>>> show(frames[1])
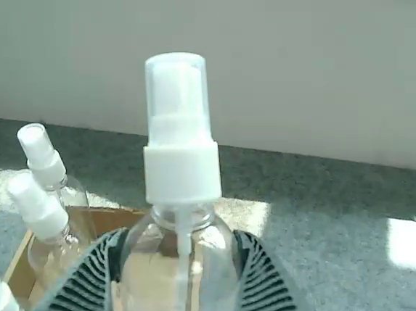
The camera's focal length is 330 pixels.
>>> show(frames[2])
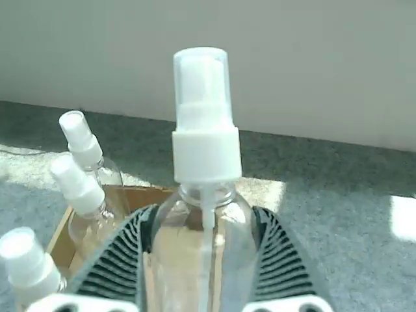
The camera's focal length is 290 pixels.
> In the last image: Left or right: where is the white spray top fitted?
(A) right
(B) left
B
